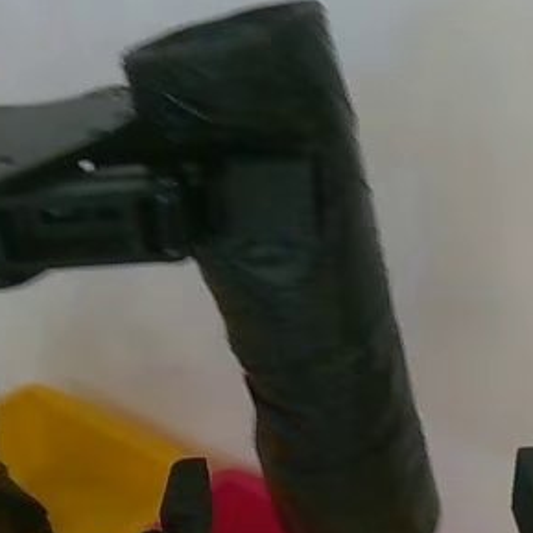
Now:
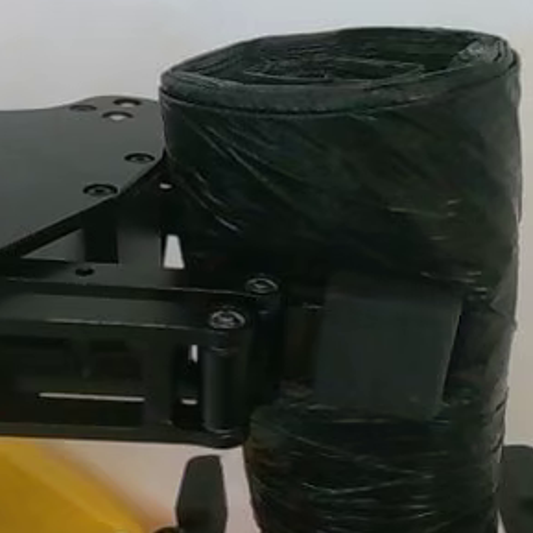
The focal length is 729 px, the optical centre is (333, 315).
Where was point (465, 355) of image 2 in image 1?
[316, 197]
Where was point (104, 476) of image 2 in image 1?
[169, 432]
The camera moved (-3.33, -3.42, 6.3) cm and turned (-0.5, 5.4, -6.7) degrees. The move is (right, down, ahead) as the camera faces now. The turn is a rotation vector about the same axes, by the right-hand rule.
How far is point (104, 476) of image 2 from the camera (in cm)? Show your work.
In image 1: (169, 432)
Lens distortion: small
Without the rotation = (169, 432) rotated by (0.5, -5.4, 6.7) degrees = (83, 404)
Disparity in y = 404 - 476 = -72 px
Pixels from centre = 404 - 315 = 89 px
Depth = (focal length * move down - pixels from centre * move ahead) / disparity = (729 * (-3.42) - 89 * 6.3) / (-72) = (-2493.18 - 560.7) / (-72) = -3053.88 / (-72) = 42.4 cm
